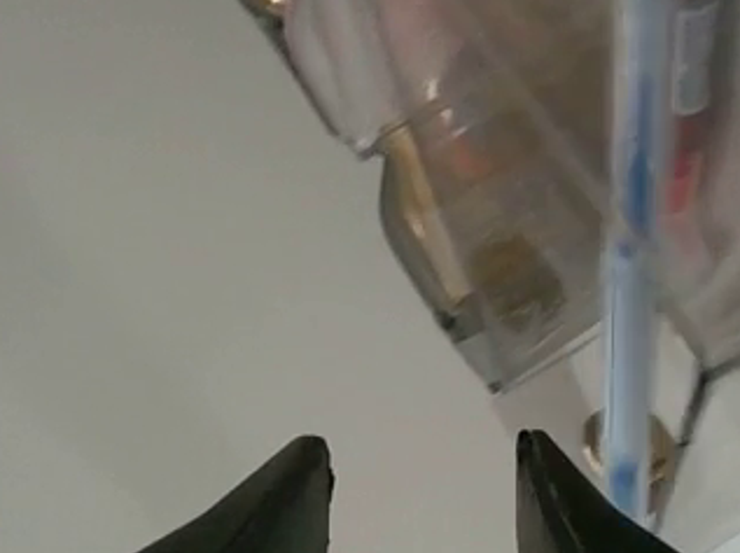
Operator: For this photo, is the surface at (66, 502) or the surface at (542, 92) closer to the camera?
Robot: The surface at (542, 92) is the nearer one.
Operator: Looking at this photo, is the surface at (362, 36) or the surface at (493, 206) farther from where the picture was taken?
Robot: The surface at (493, 206) is further away.
Operator: What is the distance between the surface at (66, 502) and the surface at (542, 92), measured point to point? A rough figure will do.
Robot: Estimated: 47 centimeters.
Operator: Depth to the surface at (332, 145), please. A rough figure will do.
Robot: The depth is 51 centimeters.
Operator: As seen in the photo, which lies farther from the camera: the surface at (731, 199) or the surface at (222, 61)?
Robot: Farther: the surface at (222, 61)
Operator: Let me check the distance from the surface at (493, 206) to the surface at (332, 145). A rough figure will do.
Robot: Around 29 centimeters, point to point.
Operator: What's the as-the-crow-flies distance from the surface at (362, 36) to the surface at (731, 199)? A rough figure will do.
Robot: They're about 10 centimeters apart.
